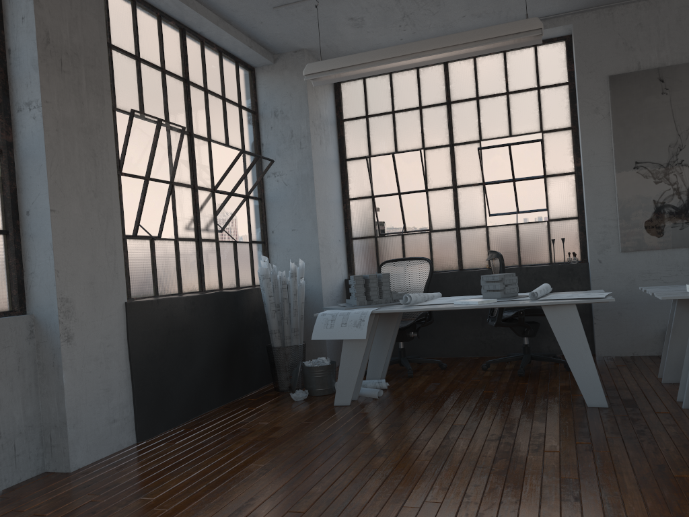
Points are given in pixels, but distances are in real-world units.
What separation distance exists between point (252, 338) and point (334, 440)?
1.96m

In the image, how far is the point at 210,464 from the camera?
3.26m

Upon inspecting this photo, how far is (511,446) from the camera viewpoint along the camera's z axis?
125 inches

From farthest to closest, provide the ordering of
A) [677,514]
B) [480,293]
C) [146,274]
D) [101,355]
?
[480,293] > [146,274] > [101,355] > [677,514]

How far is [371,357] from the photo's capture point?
514 cm

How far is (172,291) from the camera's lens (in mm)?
4690

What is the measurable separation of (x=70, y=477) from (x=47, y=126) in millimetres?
1923

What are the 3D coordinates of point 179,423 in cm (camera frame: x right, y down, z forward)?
(-116, 105, 420)

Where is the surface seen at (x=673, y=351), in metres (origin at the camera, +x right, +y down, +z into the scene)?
(2.41, 0.56, 4.37)

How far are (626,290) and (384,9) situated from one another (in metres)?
3.39

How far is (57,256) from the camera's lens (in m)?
3.31

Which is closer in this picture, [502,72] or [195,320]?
[195,320]

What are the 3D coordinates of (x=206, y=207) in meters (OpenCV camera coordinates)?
(-1.21, -0.60, 5.22)

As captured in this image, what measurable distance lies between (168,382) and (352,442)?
1451 millimetres

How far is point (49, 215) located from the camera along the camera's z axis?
3.29 m

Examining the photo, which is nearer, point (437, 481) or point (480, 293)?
point (437, 481)

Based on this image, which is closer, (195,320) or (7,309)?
(7,309)

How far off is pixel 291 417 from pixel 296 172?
2.78 metres

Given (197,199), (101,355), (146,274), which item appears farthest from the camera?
(197,199)

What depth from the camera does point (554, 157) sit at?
19.8 ft

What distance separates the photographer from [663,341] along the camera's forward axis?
5.49 m

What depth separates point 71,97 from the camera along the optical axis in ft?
11.4

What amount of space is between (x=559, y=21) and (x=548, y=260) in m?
2.31
